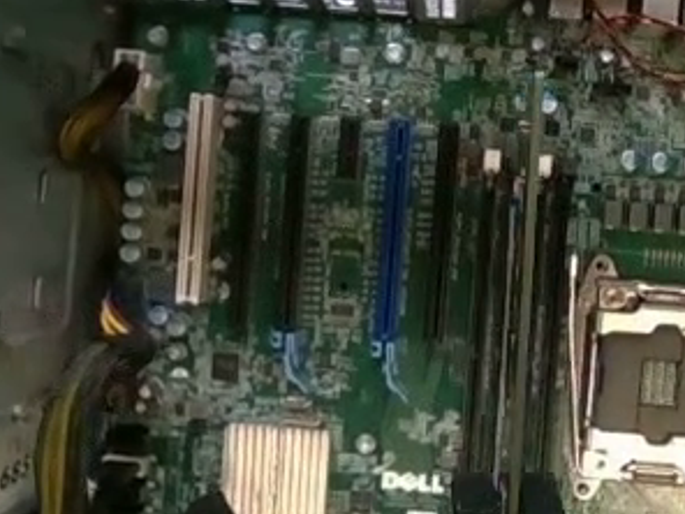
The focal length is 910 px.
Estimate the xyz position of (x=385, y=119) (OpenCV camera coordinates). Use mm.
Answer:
(19, -58, 383)

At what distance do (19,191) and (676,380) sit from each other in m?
0.26

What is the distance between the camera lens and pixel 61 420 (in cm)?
31.3

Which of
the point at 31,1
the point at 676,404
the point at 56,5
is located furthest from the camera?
the point at 676,404

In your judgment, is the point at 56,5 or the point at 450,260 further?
the point at 450,260

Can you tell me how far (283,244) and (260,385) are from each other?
0.06 meters

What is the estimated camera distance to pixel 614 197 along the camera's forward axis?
37.2cm

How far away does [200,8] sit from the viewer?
1.278 ft

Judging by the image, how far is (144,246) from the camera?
39.3cm

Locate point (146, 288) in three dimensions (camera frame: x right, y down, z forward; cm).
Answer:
(-8.1, 1.3, 39.2)

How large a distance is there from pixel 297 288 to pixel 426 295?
0.176ft

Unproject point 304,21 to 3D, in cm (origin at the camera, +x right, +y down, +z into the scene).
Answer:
(-1.5, -9.9, 38.5)

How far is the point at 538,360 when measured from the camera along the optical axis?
37.4cm

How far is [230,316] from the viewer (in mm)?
383

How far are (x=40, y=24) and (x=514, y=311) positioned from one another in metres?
0.21

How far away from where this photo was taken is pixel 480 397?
377mm

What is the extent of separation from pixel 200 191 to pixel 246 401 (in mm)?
91

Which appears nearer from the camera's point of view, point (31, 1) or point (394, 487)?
point (31, 1)

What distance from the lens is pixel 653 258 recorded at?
370 mm

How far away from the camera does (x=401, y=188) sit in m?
0.37

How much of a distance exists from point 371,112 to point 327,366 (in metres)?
0.11

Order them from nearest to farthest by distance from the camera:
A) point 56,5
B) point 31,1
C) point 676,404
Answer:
point 31,1
point 56,5
point 676,404
